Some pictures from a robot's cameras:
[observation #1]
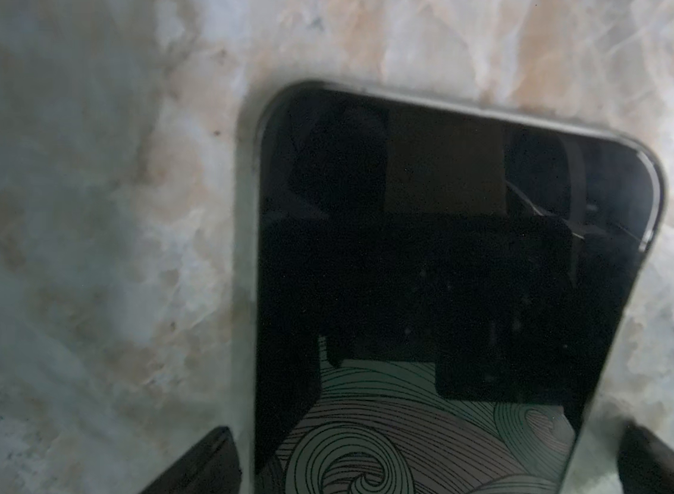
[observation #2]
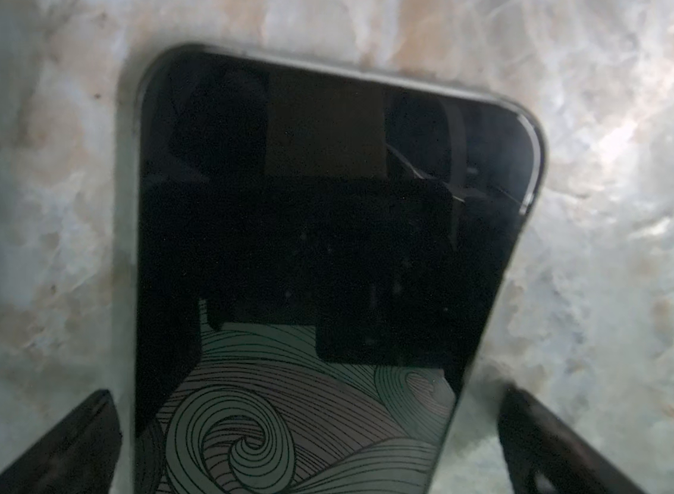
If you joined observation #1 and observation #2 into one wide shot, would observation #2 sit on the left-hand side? no
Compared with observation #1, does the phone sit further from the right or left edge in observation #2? right
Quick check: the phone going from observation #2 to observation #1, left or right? right
